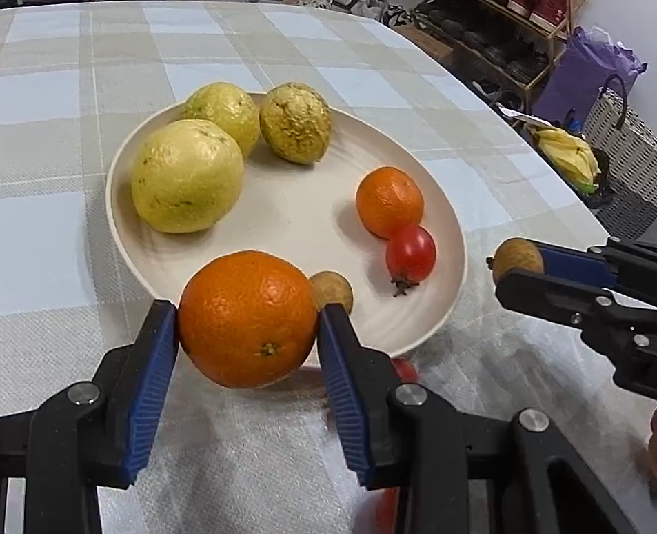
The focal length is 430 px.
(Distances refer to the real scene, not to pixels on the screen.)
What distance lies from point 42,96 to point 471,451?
1.096 feet

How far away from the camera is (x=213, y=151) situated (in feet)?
0.629

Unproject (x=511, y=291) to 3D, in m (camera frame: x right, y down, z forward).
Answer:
(0.081, 0.013, 0.175)

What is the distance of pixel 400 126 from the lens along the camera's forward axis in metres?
0.382

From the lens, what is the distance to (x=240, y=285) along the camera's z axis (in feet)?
0.393

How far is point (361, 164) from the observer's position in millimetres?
305

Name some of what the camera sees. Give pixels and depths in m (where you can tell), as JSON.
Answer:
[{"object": "cream plate", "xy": [300, 212], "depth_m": 0.260}, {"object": "woven basket", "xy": [636, 162]}]

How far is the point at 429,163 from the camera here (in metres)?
0.359

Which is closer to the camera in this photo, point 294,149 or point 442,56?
point 294,149

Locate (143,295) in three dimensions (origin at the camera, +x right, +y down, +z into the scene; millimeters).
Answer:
(-89, 16, 193)

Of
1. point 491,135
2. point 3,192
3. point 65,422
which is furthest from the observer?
point 491,135

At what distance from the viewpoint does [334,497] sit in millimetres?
167

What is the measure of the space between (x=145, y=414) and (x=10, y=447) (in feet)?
0.099

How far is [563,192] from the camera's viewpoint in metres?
0.430

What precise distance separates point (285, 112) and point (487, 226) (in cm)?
18.7

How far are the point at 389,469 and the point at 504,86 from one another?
71.61 inches

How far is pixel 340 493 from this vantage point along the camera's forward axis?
0.555ft

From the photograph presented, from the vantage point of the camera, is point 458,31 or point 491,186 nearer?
point 491,186
